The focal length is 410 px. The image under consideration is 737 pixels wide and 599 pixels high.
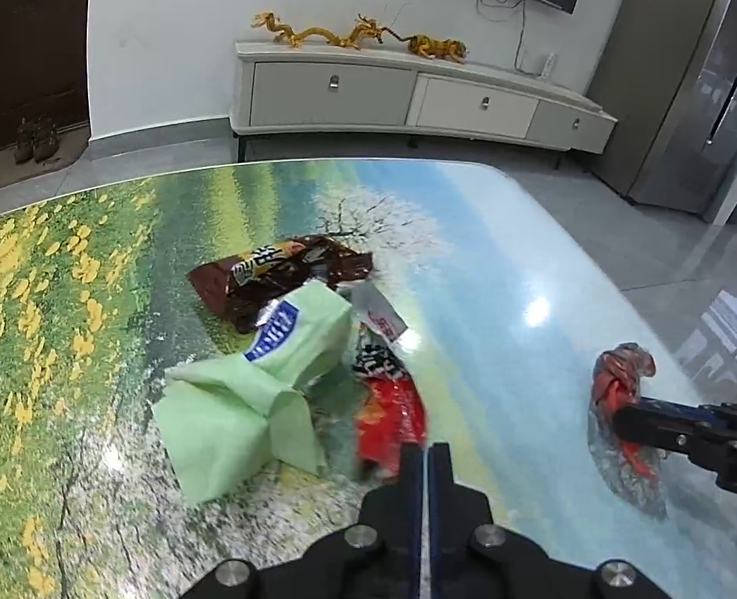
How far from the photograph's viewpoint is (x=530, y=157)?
6.408 feet

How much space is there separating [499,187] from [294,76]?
1.107 meters

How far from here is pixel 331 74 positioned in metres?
1.264

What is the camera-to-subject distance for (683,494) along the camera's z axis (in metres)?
0.168

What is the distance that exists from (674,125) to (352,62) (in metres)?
1.554

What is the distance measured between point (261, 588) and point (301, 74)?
1434 mm

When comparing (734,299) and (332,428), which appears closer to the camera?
(332,428)

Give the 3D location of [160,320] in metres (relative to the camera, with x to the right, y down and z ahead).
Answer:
(-0.120, 0.009, 0.217)

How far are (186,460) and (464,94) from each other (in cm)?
166.6

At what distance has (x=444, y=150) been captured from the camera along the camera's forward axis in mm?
1748

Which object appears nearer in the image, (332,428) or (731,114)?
(332,428)

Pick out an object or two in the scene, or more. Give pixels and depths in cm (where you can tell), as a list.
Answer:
- brown snack wrapper [291,274]: 22.5 cm
- glossy table [29,363]
- red wrapper [389,414]: 17.9 cm
- pale green packet [259,392]: 14.7 cm

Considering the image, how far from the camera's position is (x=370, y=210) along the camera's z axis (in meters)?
0.328

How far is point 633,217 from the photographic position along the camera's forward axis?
67.64 inches

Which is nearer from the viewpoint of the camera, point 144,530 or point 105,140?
point 144,530

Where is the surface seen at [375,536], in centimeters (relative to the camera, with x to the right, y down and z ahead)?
(0.0, 4.7, 7.4)

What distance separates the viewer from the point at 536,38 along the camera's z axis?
163.1cm

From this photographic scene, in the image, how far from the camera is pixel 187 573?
12.4 centimetres
